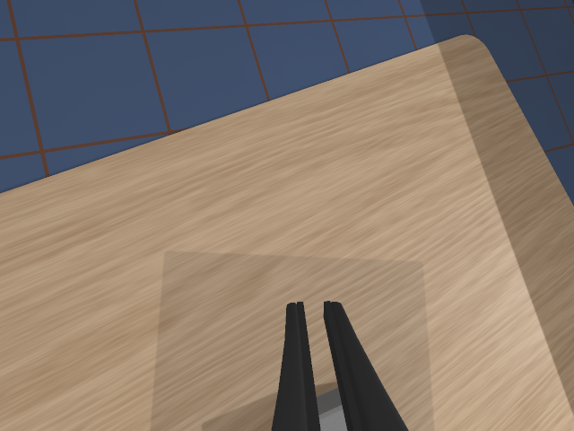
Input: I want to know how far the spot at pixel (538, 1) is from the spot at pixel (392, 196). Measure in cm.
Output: It's about 19.3cm.
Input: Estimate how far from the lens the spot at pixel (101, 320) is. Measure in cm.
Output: Maybe 13.3cm.
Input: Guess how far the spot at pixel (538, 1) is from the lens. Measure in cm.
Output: 24.9cm, roughly.
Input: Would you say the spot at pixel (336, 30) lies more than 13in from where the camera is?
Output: No.
